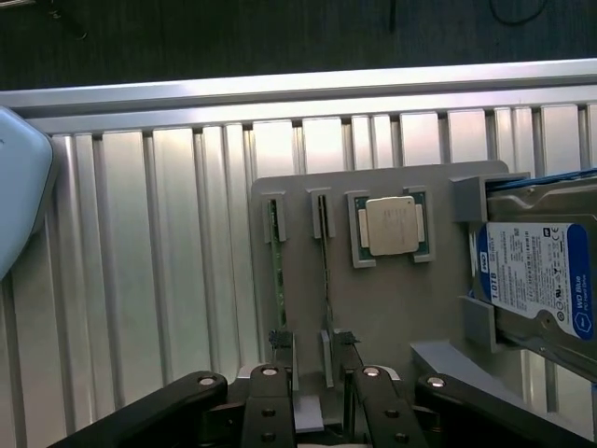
Prompt: How wide does the square silver processor chip measure?
1. 6 centimetres
2. 4 centimetres
Response: 2. 4 centimetres

Prompt: Give me the range from the camera to the square silver processor chip.
1. 28 centimetres
2. 16 centimetres
Response: 1. 28 centimetres

